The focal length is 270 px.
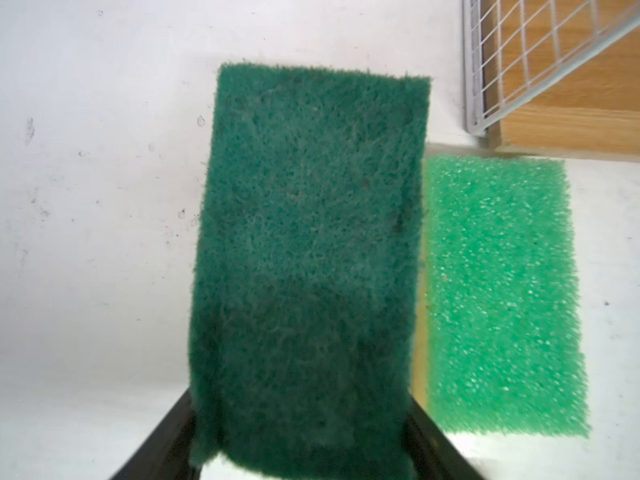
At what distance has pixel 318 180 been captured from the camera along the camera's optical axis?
8.2cm

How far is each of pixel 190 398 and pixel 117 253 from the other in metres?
0.092

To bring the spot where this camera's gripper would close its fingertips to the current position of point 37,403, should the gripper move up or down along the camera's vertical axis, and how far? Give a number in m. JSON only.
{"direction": "down", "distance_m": 0.024}

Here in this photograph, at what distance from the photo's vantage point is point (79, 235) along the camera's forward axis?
127 mm

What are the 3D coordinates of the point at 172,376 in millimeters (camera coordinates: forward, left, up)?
(127, 72, -62)

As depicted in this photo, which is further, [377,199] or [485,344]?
[485,344]

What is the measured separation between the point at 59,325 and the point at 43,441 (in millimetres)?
50

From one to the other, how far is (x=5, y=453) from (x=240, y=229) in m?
0.160

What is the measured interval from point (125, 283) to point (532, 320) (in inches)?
7.63

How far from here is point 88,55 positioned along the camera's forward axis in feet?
0.448

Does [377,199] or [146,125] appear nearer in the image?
[377,199]

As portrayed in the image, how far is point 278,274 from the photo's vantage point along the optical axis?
0.256ft

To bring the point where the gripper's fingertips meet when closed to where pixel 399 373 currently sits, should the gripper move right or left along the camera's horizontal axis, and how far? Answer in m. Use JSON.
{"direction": "right", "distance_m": 0.031}

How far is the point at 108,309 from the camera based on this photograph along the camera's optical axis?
0.126 m

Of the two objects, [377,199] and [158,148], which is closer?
[377,199]

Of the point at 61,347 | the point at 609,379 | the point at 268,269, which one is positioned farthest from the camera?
the point at 609,379

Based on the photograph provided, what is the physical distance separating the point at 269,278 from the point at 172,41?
15.0 cm

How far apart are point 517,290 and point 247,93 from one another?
0.138 m

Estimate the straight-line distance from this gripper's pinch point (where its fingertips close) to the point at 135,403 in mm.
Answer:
88

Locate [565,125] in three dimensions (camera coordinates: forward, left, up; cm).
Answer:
(14.8, -12.3, 5.4)

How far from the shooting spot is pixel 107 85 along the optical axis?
136 millimetres

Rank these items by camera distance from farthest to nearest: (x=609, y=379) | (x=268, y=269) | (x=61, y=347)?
(x=609, y=379) → (x=61, y=347) → (x=268, y=269)

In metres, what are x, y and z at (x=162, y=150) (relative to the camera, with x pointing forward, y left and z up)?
(0.137, 0.085, 0.045)

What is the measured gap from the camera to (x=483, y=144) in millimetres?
158

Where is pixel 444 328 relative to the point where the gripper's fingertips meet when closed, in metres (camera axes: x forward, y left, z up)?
(0.032, -0.064, 0.012)

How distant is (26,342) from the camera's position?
119 millimetres

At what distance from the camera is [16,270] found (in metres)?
0.122
